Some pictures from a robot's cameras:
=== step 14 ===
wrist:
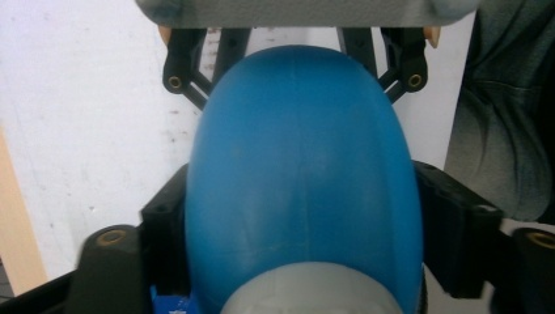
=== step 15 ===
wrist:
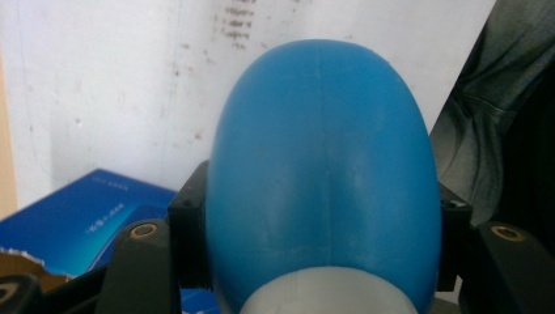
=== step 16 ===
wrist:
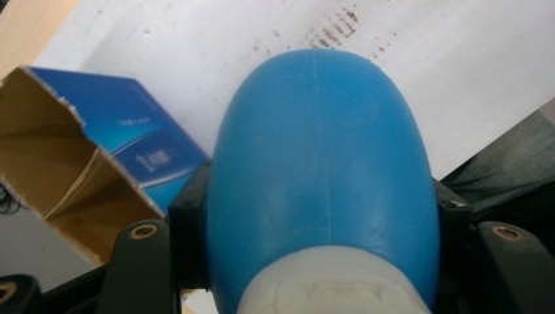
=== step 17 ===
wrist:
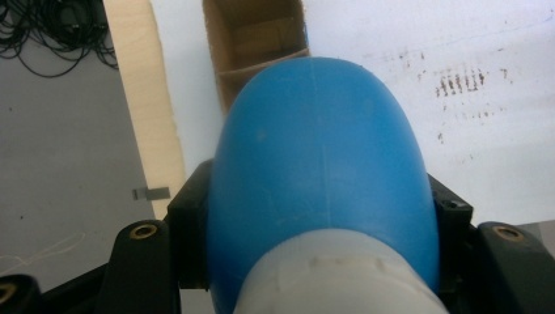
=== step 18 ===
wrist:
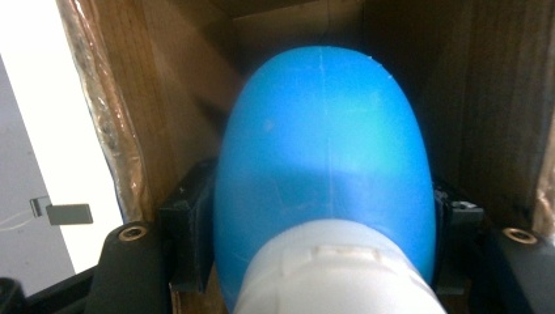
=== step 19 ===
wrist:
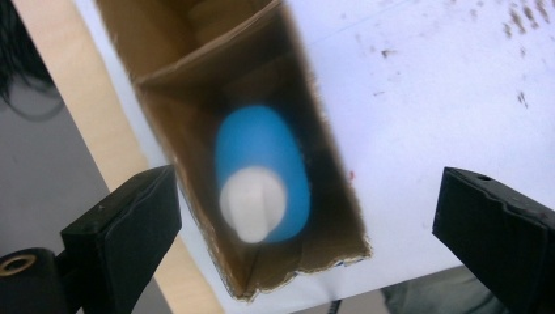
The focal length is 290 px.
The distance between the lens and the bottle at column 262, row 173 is 137mm.
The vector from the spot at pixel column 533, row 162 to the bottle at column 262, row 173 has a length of 319mm.
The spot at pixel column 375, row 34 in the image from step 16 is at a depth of 349mm.
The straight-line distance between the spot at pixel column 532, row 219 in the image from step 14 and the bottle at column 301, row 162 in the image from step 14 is 537mm.
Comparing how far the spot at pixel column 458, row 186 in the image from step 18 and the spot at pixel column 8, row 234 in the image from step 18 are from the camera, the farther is the spot at pixel column 8, row 234 in the image from step 18.
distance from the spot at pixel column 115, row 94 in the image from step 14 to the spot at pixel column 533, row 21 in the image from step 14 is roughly 494mm
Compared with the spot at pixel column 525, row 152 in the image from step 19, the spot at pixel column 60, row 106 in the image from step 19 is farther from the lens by 776mm.
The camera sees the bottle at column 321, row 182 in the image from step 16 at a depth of 65mm.
